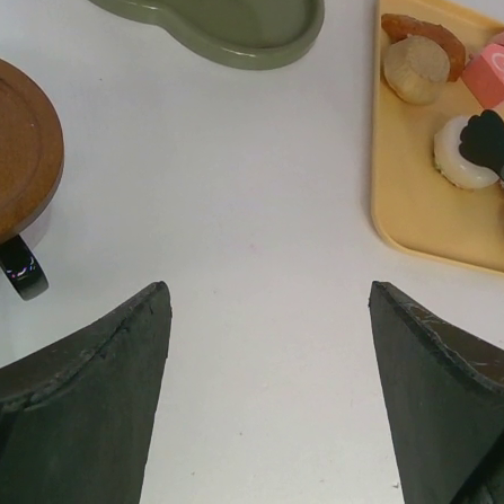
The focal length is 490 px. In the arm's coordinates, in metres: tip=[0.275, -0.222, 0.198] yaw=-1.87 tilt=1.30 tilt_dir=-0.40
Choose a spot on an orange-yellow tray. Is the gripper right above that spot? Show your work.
Orange-yellow tray: at (443, 222)
Spot straight below the gripper: (172, 369)
Error right in the picture ≈ 0.228 m
Error up in the picture ≈ 0.136 m
Picture right, in the arm's axes = (cos(yaw), sin(yaw)) = (cos(-1.87), sin(-1.87)) = (-0.295, -0.956)
Picture up, in the arm's axes = (-sin(yaw), cos(yaw)) = (0.956, -0.295)
Move = error right × picture right + error up × picture up = 0.228 × (-0.295, -0.956) + 0.136 × (0.956, -0.295) = (0.063, -0.258) m
Goal = tip + move = (0.275, -0.222) + (0.063, -0.258) = (0.338, -0.480) m
Distance to move = √(0.063² + (-0.258)²) = 0.266 m
Lined up (within 0.02 m)? 0.266 ≥ 0.02, so no
